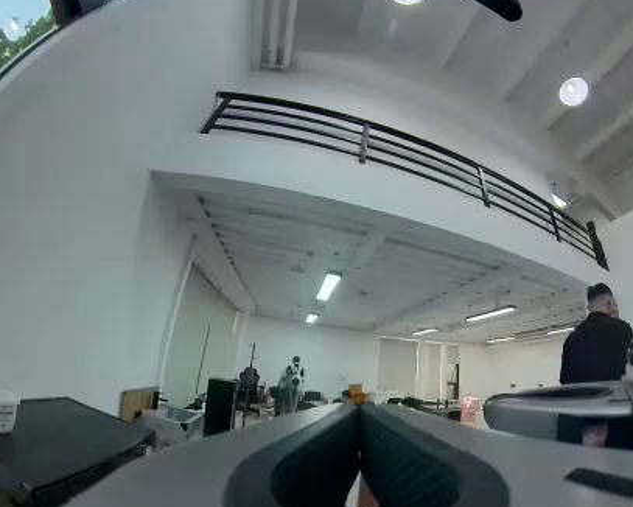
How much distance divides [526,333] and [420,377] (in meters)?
3.486

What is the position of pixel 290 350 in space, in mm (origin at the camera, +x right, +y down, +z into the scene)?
(-757, 2572, 5945)

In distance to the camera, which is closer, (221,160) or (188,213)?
(221,160)

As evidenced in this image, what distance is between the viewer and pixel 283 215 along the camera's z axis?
2524 mm

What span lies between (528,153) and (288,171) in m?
4.281

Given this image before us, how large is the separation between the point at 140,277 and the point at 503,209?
3.812m

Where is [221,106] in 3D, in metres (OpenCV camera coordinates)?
(-1.033, -1.573, 2.326)

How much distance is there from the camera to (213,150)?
1.855 meters

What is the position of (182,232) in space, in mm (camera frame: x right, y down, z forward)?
(-1454, -254, 2467)

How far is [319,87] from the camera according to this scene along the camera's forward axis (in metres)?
2.908

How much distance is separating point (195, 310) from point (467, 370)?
753.3 cm

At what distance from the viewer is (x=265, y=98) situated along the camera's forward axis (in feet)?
7.908

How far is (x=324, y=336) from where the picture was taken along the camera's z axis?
620.8 centimetres

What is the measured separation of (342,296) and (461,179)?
3005 mm

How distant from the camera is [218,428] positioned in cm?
271.1

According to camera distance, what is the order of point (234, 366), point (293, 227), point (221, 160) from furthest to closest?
point (234, 366) → point (293, 227) → point (221, 160)

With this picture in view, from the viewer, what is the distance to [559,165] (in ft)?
10.146

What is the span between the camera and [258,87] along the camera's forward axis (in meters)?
2.737

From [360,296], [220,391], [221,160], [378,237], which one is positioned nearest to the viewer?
[221,160]

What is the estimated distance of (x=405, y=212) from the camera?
180.7cm

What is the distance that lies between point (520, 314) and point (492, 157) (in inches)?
141.70

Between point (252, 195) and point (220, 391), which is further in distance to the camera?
point (220, 391)
